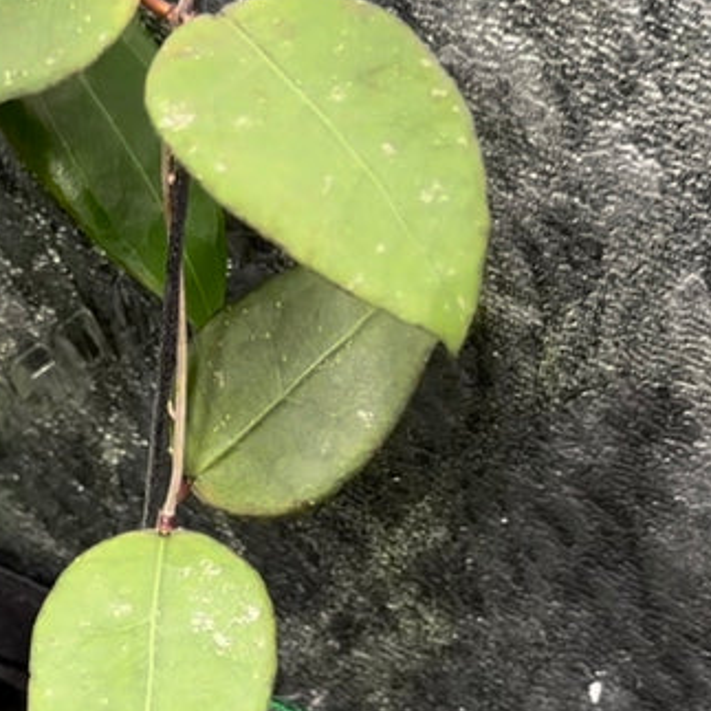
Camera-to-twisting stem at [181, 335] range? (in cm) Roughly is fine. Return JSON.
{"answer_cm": 49}
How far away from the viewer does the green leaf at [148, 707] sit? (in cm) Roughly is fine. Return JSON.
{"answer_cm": 45}
